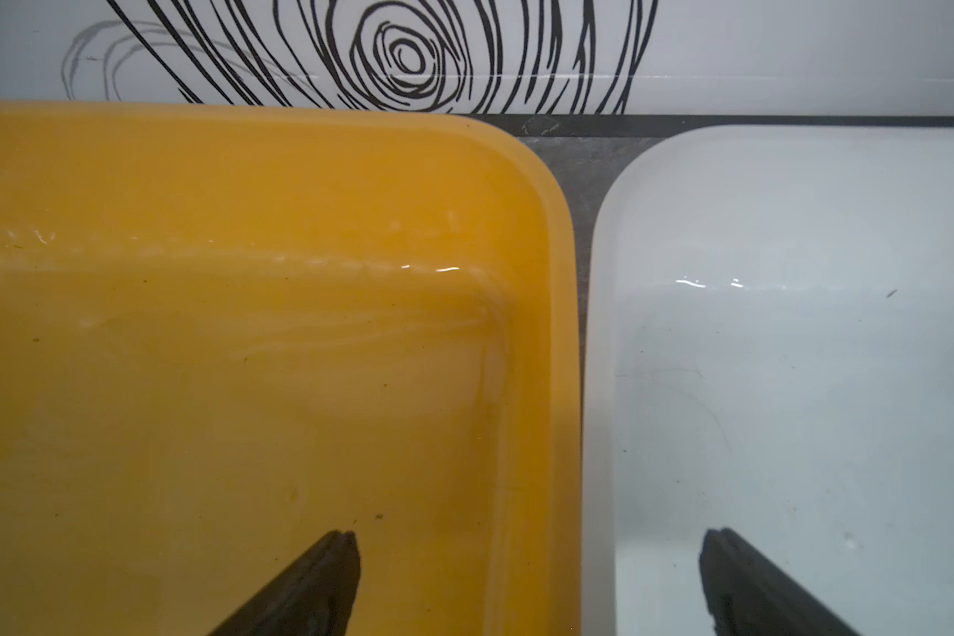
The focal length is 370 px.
(1) Could the gripper sweep through the whole right half of the photo and hit the part of the white plastic tray seen at [823, 355]?
Solution: yes
(2) Suppose the glossy yellow plastic tray seen at [288, 328] gets nudged to the right in the picture; would it end up more centred?
Solution: yes
